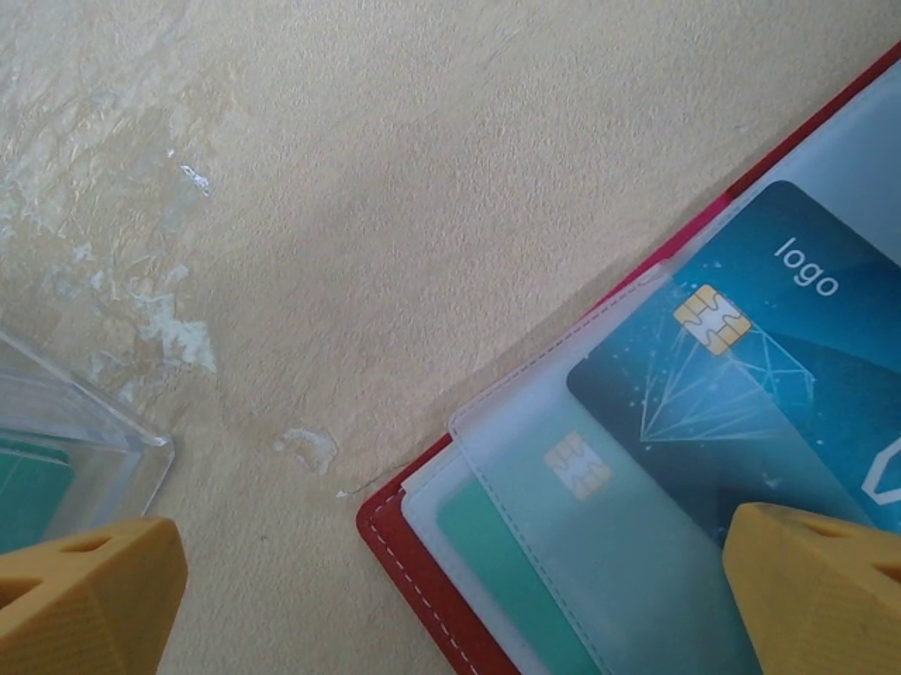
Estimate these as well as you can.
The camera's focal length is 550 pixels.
Is 0.039 metres more than the distance from the fingertips to the blue VIP card @ x=749, y=386? Return a boolean.

false

